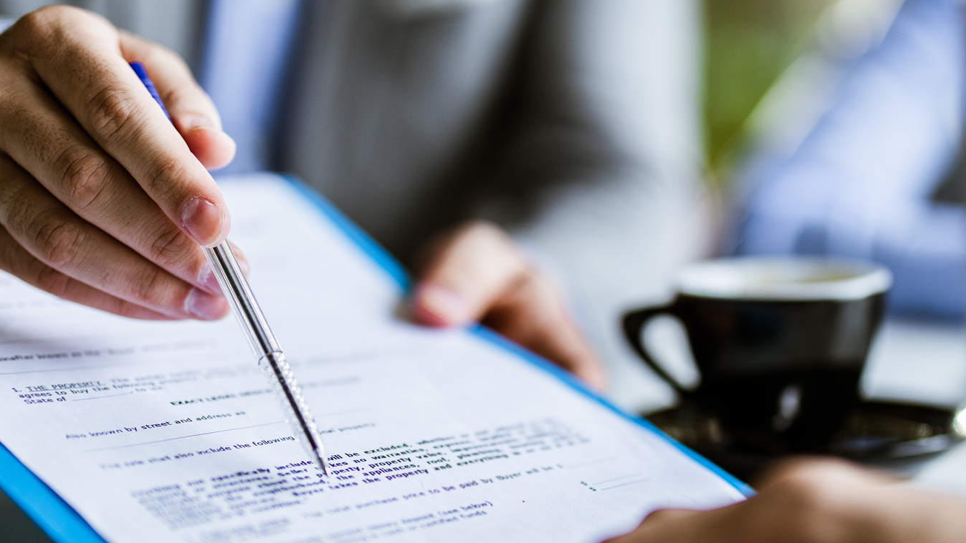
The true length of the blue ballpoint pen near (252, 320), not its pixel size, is 14.0 cm.
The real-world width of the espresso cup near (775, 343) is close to 7.4 cm.
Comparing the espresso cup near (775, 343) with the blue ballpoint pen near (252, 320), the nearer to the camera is the blue ballpoint pen.
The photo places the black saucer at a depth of 55.2 cm.
